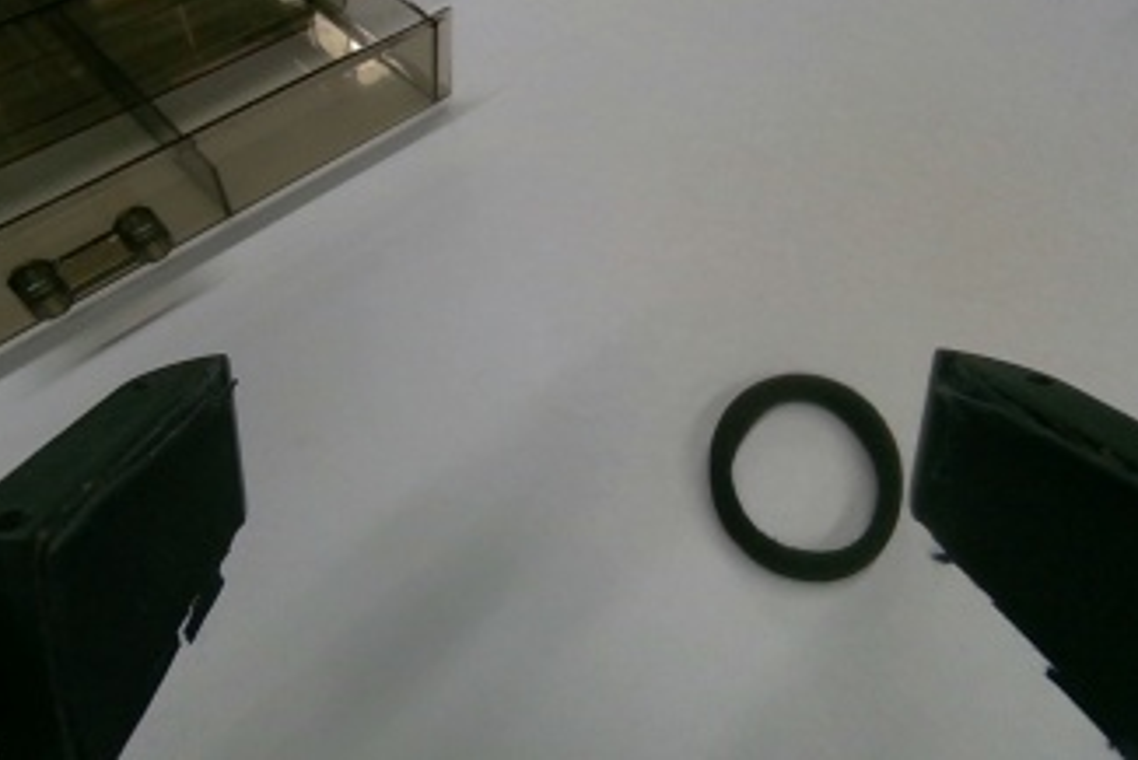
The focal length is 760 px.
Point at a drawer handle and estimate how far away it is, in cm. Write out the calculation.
Pixel: (57, 281)
Opposite edges: (21, 301), (158, 223)
Apparent span = √((158 - 21)² + (301 - 223)²) = 158 px
Actual span ≈ 3.3 cm
Distance = focal length · actual span / apparent span = 760 · 3.3 / 158 = 15.9 cm
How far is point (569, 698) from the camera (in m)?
0.15
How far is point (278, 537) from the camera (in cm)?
16.0
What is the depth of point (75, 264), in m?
0.17
